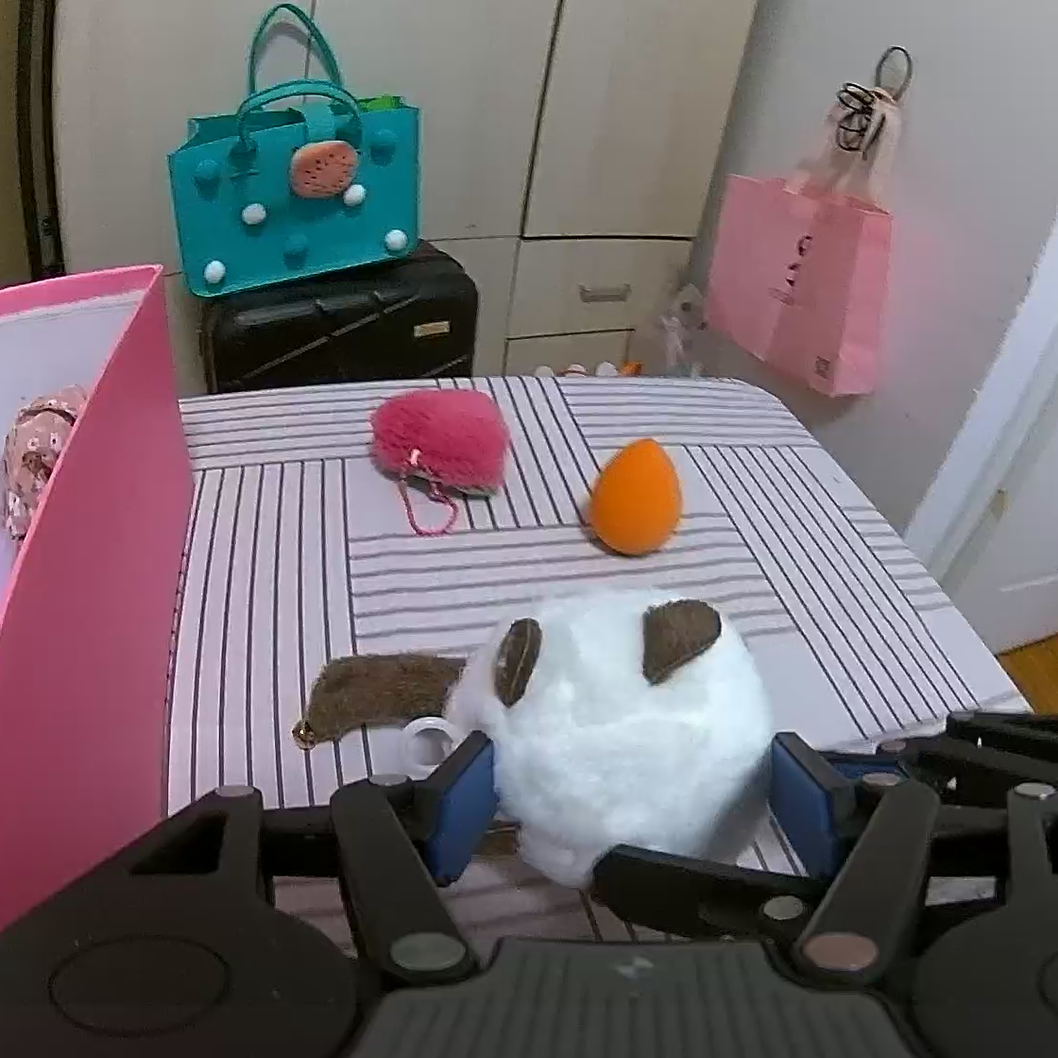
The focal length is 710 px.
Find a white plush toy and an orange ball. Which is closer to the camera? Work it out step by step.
White plush toy: pixel (624, 709), depth ≈ 14.1 cm
Orange ball: pixel (635, 496), depth ≈ 29.0 cm
Comparison: 14.1 < 29.0
Closer: white plush toy
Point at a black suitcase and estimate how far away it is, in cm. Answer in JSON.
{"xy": [404, 317], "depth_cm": 78.7}
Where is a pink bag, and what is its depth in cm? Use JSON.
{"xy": [798, 275], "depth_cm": 89.0}
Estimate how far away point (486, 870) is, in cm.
19.6
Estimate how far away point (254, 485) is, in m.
0.291
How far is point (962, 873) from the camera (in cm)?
8.4
